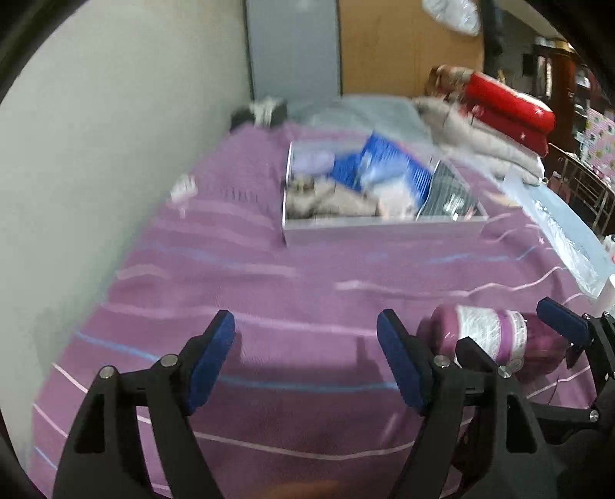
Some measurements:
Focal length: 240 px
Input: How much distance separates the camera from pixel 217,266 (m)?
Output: About 0.207 m.
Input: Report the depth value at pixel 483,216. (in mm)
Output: About 243 mm.
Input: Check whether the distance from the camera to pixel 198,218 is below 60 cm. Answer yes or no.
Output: Yes.
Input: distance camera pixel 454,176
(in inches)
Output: About 10.7 in.
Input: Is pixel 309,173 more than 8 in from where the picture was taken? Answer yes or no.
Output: Yes.
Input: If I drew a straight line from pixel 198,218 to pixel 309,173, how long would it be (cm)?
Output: About 16.1 cm.
